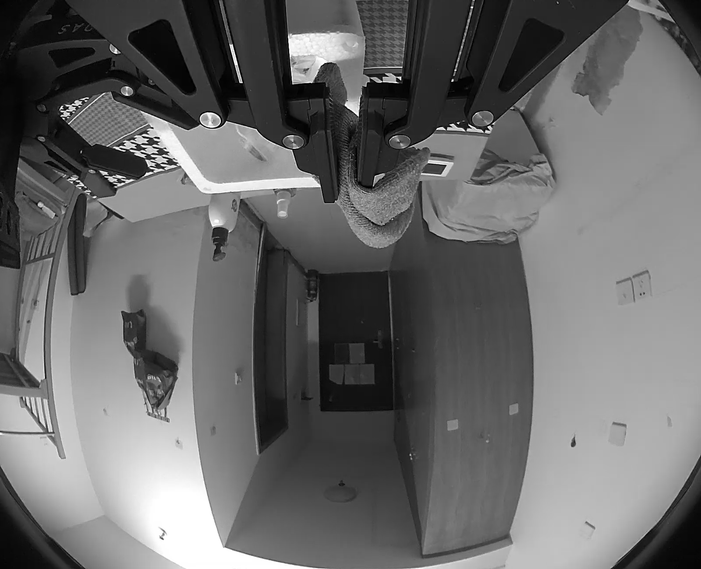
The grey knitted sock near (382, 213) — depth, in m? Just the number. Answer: 0.123
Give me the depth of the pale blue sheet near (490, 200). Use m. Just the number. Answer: 1.049
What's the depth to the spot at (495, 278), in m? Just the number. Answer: 1.328
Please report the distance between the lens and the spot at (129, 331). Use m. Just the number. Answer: 1.196
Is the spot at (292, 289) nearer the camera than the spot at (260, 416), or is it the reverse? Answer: spot at (260, 416)
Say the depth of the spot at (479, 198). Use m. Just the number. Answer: 1.039
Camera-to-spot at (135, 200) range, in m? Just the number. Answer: 0.524
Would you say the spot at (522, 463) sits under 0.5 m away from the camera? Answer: no
